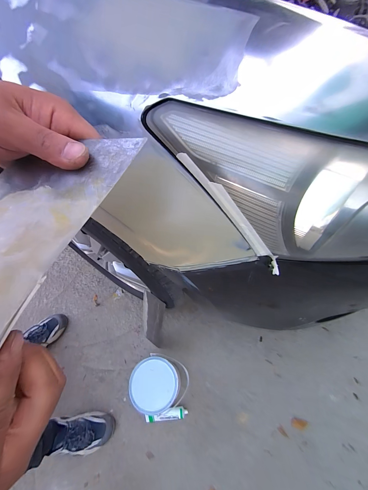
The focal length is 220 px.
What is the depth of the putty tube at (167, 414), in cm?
74.7
